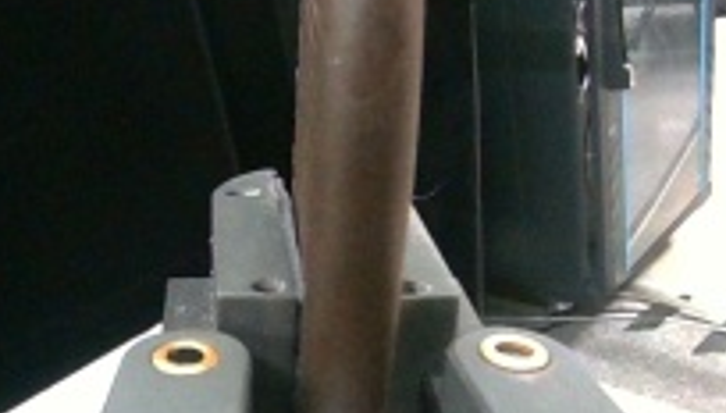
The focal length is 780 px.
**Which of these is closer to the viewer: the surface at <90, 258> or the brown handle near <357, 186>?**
brown handle near <357, 186>

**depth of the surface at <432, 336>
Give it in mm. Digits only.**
85

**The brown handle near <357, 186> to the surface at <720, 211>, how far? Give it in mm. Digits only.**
2269

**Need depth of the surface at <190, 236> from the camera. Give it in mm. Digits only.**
1392

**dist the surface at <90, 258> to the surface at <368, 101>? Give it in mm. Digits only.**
1292

